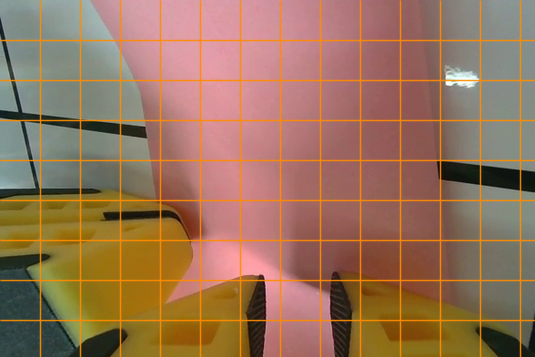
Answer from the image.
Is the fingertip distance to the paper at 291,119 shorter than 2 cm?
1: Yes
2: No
2: No
